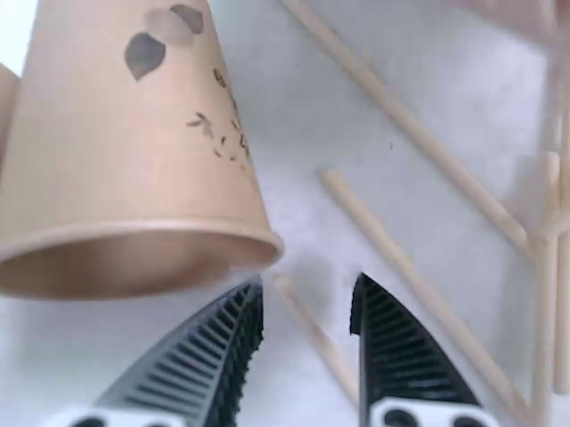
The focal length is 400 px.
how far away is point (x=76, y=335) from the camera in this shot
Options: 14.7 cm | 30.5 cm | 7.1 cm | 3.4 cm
14.7 cm
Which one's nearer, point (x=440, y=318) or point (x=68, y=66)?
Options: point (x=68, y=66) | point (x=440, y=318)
point (x=68, y=66)
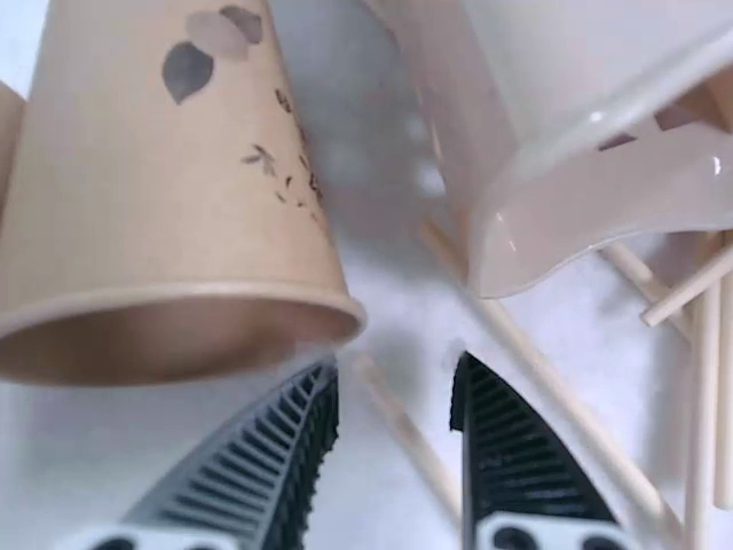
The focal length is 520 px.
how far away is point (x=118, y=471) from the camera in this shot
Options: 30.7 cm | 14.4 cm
14.4 cm
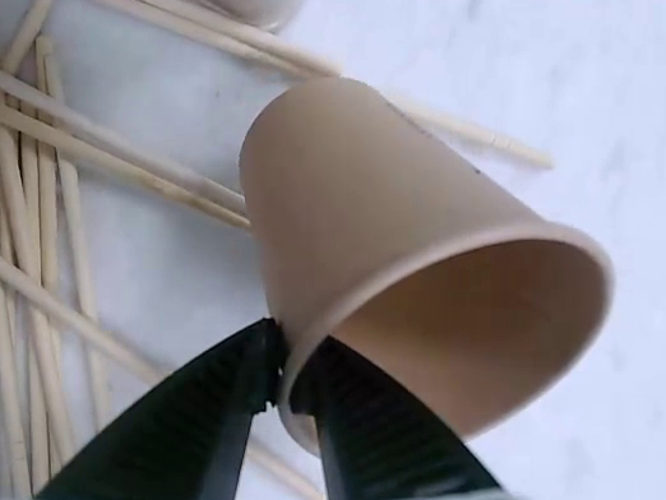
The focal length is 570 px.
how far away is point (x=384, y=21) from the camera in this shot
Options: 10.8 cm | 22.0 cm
22.0 cm
